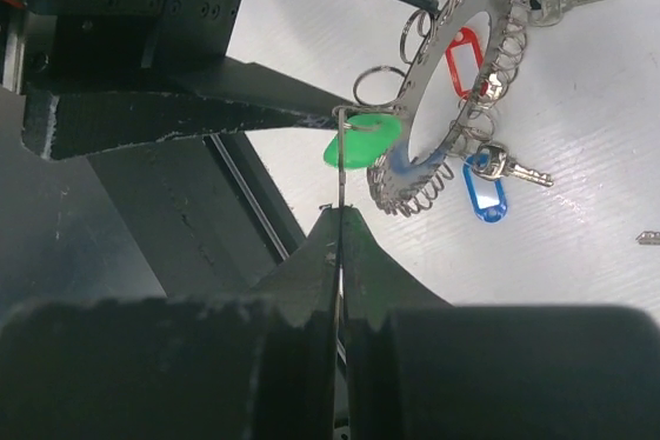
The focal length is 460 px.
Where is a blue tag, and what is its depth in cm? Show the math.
Position in the image: (491, 213)
Opposite edges: (470, 193), (500, 183)
Span in the image = sqrt((500 - 470)**2 + (193 - 183)**2) = 32 px
True span ~ 2.1 cm
Distance = focal length * true span / span in the image = 460 * 2.1 / 32 = 30.2 cm
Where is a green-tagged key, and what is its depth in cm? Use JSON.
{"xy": [365, 139], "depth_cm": 15.5}
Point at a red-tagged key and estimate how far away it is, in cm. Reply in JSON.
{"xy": [465, 93], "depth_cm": 30.4}
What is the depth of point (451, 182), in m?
0.32
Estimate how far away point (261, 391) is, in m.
0.03
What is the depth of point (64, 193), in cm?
45.7
